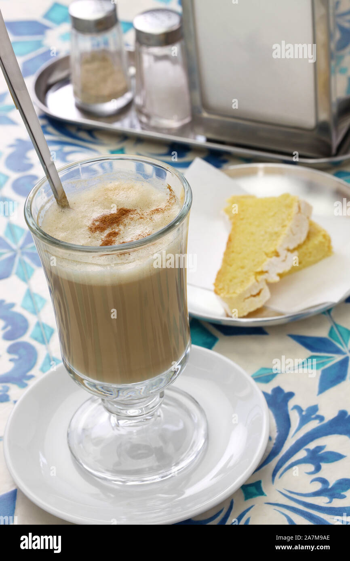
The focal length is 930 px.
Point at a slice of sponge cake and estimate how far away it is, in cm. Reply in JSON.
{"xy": [259, 248], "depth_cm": 58.8}
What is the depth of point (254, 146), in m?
0.714
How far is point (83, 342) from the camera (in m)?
0.465
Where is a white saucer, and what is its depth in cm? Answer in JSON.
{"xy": [152, 499], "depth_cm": 46.8}
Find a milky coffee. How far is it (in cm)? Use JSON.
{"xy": [117, 285], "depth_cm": 43.9}
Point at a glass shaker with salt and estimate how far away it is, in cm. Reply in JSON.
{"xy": [161, 70], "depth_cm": 72.3}
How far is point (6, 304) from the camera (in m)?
0.597
